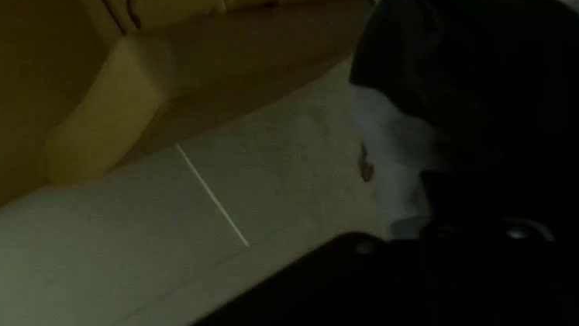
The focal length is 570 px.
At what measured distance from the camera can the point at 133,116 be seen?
0.93 m

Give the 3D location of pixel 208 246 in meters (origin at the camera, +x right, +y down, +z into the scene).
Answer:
(-0.218, 0.226, 1.577)

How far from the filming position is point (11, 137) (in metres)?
1.34

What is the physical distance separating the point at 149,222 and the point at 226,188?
0.788ft

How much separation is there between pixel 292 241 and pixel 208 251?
0.25 m

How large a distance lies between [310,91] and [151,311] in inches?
26.52

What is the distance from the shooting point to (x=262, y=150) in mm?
1690

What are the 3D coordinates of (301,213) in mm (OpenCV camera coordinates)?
(36, 147, 1652)

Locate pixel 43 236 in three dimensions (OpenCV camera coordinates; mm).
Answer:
(-589, 176, 1442)

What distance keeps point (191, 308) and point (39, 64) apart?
694mm

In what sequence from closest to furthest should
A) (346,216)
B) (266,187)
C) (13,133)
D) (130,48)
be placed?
1. (130,48)
2. (13,133)
3. (346,216)
4. (266,187)

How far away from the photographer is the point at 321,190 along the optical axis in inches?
61.38

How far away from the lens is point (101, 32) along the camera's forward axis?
1.40m

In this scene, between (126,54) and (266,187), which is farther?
(266,187)

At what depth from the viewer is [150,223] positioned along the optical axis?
1551 millimetres

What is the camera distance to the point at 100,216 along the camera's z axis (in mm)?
1513

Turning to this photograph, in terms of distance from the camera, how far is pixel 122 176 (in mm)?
1585

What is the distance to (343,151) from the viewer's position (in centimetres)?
144.9

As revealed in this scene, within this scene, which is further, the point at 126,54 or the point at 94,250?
the point at 94,250

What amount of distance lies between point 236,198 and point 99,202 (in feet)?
1.21

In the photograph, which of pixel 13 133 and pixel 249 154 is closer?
pixel 13 133

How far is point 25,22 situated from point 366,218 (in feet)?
3.13

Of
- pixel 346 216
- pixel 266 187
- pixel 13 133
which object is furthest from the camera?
pixel 266 187
